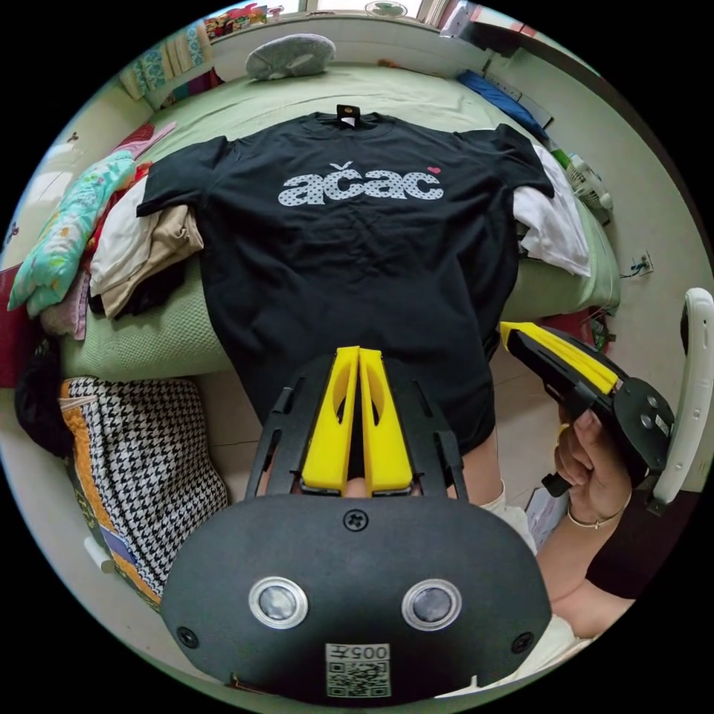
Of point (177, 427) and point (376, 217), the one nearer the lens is point (376, 217).
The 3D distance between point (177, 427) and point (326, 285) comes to sixty-nine centimetres.
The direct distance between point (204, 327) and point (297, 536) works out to thirty-eight centimetres.
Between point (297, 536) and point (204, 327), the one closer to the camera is point (297, 536).
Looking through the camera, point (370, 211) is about thirty-two centimetres away.
